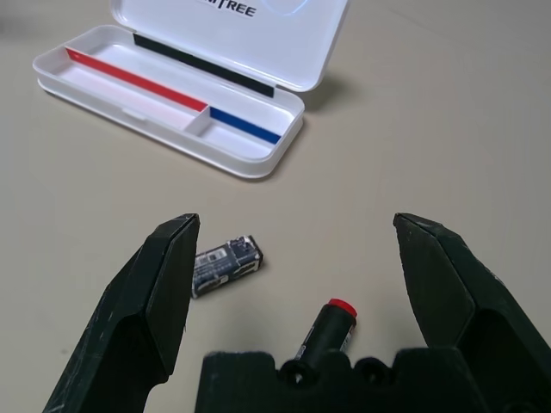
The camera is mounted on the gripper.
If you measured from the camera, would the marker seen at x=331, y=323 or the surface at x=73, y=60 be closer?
marker seen at x=331, y=323
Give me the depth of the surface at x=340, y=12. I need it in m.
0.236
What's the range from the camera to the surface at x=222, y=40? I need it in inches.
10.6
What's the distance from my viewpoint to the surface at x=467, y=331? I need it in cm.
7.7
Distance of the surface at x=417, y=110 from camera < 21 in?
yes
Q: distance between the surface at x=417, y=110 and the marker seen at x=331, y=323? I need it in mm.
232
